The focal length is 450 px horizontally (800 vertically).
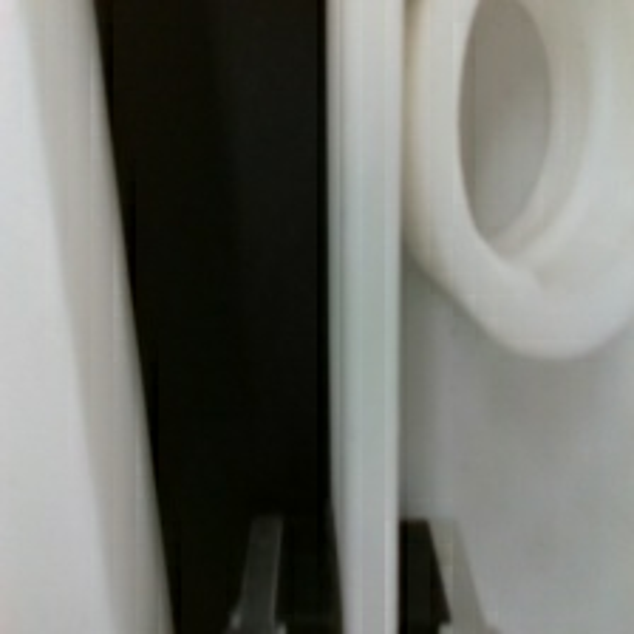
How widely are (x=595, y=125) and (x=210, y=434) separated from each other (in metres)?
0.088

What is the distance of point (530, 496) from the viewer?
0.097m

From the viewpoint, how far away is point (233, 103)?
9.4 cm

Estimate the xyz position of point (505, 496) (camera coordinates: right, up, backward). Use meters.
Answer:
(0.039, -0.022, -0.096)

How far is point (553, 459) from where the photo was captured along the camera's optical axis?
0.097m

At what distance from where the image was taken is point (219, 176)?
0.096 meters

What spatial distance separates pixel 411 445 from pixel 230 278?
0.157 ft

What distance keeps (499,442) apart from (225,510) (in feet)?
0.204

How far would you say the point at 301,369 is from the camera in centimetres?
10.4

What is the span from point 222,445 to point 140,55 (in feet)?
0.165

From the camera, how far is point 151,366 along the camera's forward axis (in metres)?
0.100

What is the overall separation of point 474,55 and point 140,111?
0.072 meters

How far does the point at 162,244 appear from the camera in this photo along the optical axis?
3.81 inches

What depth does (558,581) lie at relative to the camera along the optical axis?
101 millimetres

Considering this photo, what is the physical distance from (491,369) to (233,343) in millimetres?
56

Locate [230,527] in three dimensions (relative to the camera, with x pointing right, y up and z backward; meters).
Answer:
(-0.022, -0.029, -0.106)

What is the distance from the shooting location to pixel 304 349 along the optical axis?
10.3 cm

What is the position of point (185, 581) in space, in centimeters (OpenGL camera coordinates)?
(-3.2, -3.6, -10.7)
